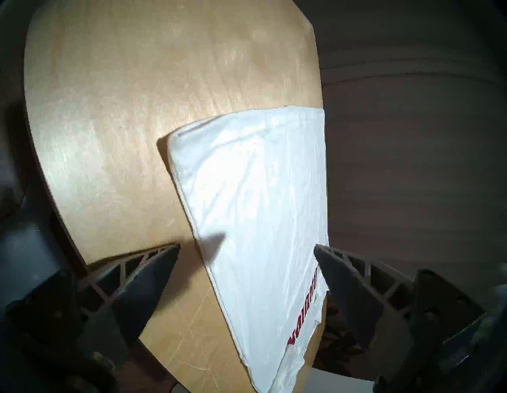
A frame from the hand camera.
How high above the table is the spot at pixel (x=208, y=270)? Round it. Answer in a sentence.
Relative to the table, the height of the spot at pixel (x=208, y=270) is 0cm.

